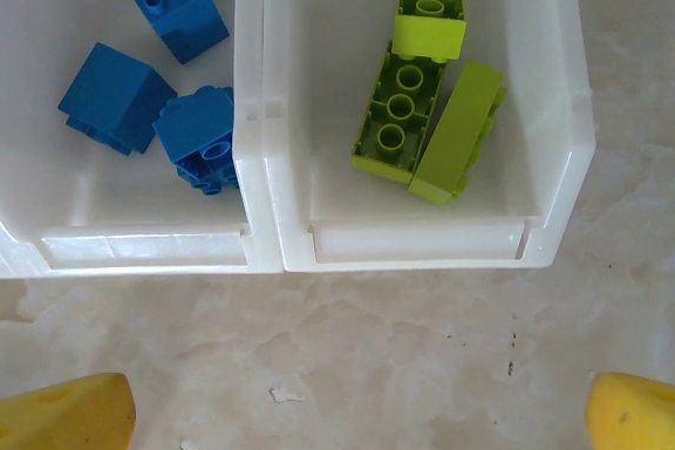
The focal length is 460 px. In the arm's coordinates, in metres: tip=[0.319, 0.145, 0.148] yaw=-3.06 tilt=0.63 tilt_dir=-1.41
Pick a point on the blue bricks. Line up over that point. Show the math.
Blue bricks: pixel (113, 95)
Going straight down, the gripper lands at: (374, 343)
Offset right in the image ≈ -0.122 m
Offset up in the image ≈ 0.117 m
Image right, in the arm's axes = (cos(yaw), sin(yaw)) = (cos(-3.06), sin(-3.06)) = (-0.997, -0.082)
Image up, in the arm's axes = (-sin(yaw), cos(yaw)) = (0.082, -0.997)
Move = offset right * image right + offset up * image up = -0.122 * (-0.997, -0.082) + 0.117 * (0.082, -0.997) = (0.131, -0.107) m
New position = tip + move = (0.319, 0.145) + (0.131, -0.107) = (0.450, 0.038) m
Distance to move = sqrt(0.131^2 + (-0.107)^2) = 0.169 m
Lined up before the move (within 0.02 m)? 0.169 >= 0.02, so no
